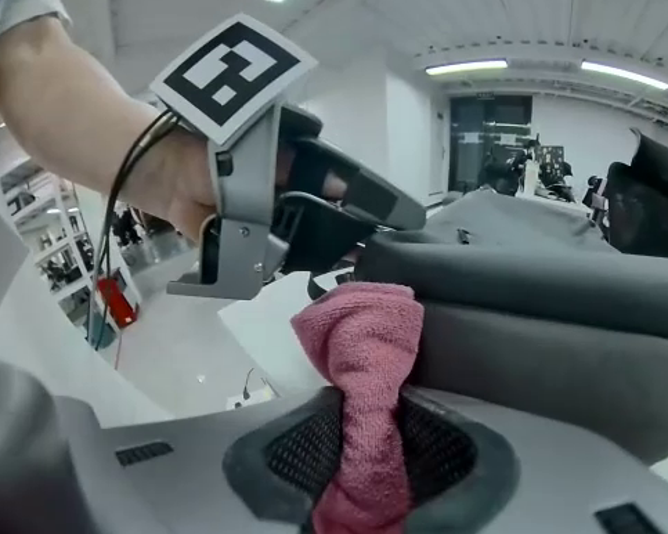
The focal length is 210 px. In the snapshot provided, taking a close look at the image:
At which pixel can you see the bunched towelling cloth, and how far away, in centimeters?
[365, 332], 8.9 centimeters

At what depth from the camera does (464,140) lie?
397.5cm

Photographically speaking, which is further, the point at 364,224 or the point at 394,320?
the point at 364,224

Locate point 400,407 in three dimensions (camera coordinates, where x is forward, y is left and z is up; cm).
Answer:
(7.8, -2.8, -6.3)

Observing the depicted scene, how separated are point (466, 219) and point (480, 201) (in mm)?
117

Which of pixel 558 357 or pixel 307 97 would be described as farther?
pixel 307 97

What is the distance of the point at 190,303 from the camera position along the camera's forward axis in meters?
1.944

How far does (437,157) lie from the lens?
3.980 m

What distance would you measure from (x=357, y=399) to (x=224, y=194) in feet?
0.408

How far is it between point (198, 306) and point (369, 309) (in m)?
2.244

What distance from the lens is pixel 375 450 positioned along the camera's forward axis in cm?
7.1

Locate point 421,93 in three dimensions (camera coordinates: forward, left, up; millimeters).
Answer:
(3046, -1433, 3240)

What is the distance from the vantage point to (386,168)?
120.06 inches

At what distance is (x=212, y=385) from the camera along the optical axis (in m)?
1.056

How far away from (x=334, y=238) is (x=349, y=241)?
12 mm

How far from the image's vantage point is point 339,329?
9.4cm

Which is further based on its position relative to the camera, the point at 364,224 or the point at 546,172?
the point at 546,172

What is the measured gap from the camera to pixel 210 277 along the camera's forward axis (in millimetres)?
139
